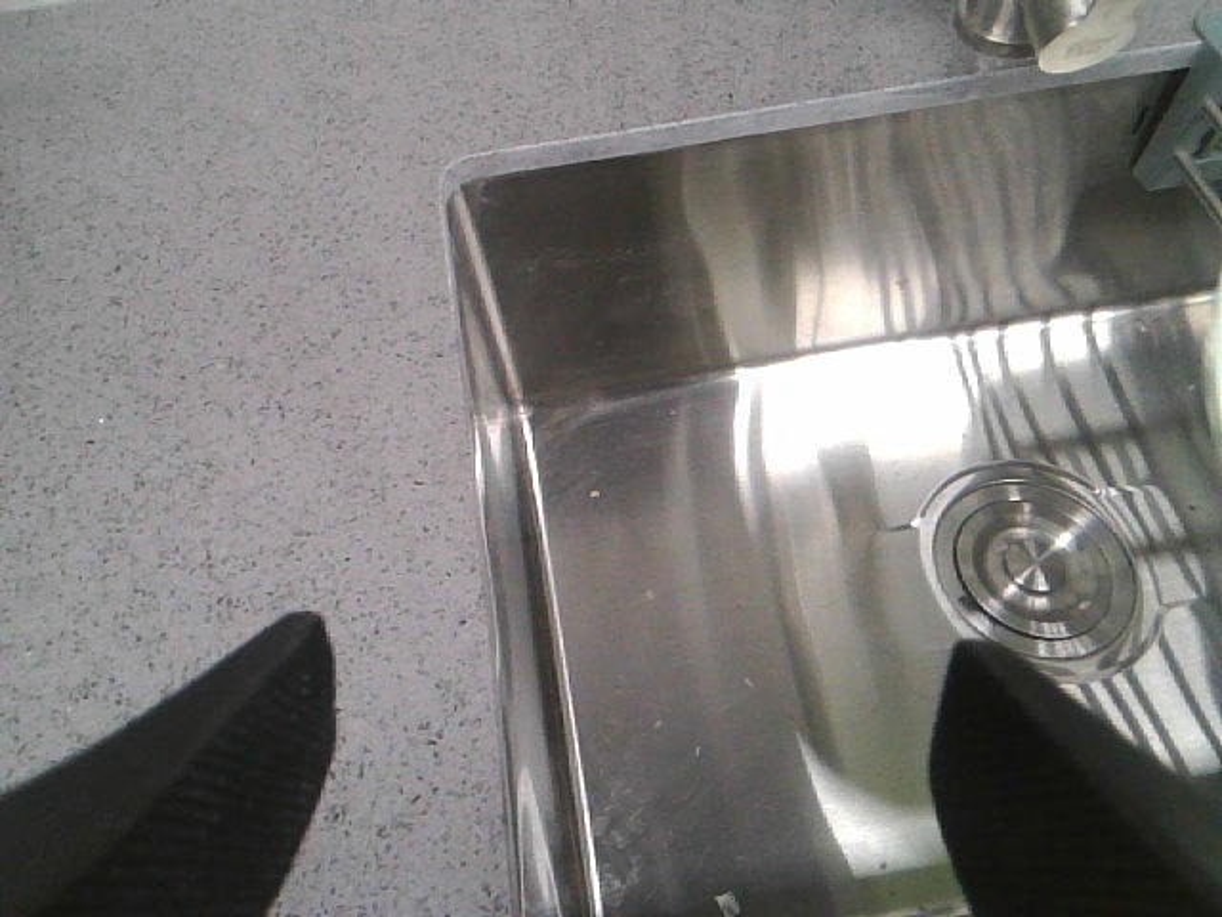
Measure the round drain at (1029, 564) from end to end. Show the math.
True size ≈ 11.5 cm
Edges: (981, 468), (1076, 658)
Apparent size = √((1076 − 981)² + (658 − 468)²) = 212 px
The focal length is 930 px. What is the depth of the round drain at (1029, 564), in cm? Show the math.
Depth = focal length × true size ÷ apparent size = 930 × 11.5 ÷ 212 = 50.4 cm
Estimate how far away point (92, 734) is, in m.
0.306
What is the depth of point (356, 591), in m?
0.329
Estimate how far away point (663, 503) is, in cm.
54.8
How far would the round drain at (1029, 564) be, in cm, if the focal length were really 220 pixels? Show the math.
Depth = focal length × true size ÷ apparent size = 220 × 11.5 ÷ 212 = 11.9 cm
